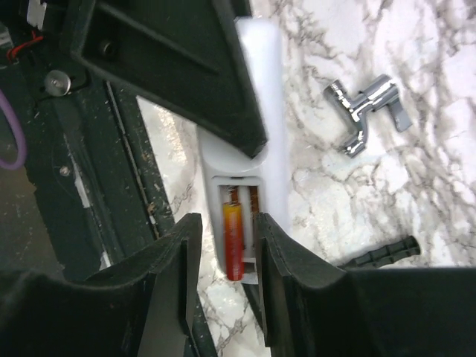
### How far is the white remote control located at column 271, row 111 beyond where the jaws currently end, along the gripper axis? Measure in centimetres. A rough figure will do. Spell it out.
three centimetres

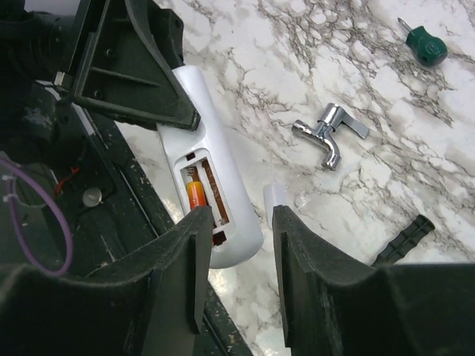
### How far is the green-handled screwdriver beyond where the jaws currently end, along the gripper axis? Measure in centimetres. A rough figure will do. Spell it out.
thirty-two centimetres

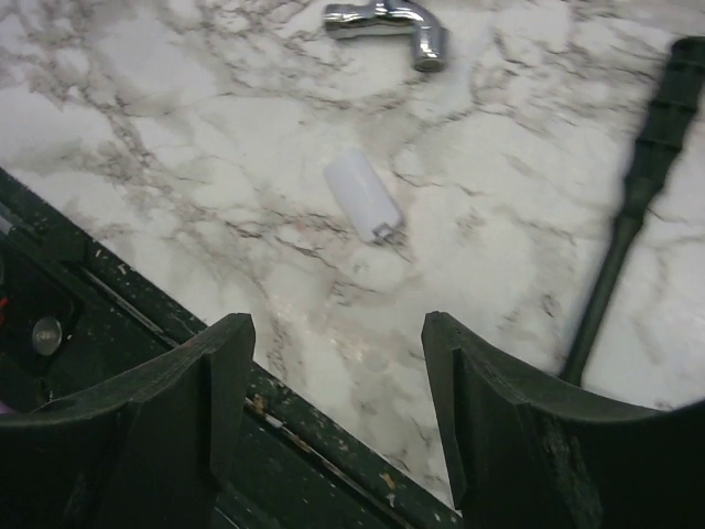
### How far is the thin black stick beyond where the jaws currently end, along the gripper axis? Measure in centimetres. A rough figure will do. Spell it out.
eight centimetres

